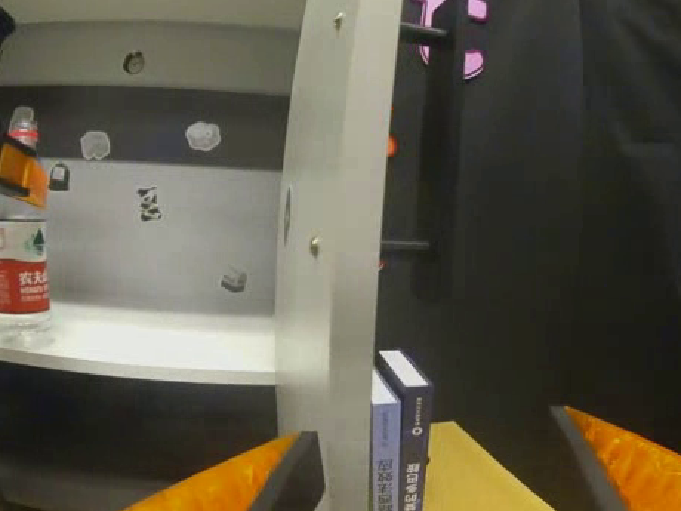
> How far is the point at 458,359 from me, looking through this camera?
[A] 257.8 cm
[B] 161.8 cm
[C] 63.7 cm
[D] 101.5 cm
[D]
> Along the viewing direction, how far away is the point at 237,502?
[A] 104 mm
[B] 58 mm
[A]
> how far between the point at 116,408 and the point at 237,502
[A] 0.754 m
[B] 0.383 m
[A]
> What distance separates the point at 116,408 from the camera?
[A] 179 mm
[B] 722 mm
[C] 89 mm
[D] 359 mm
[B]
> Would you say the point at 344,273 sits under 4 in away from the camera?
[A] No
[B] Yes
[A]
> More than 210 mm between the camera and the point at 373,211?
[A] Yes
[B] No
[B]
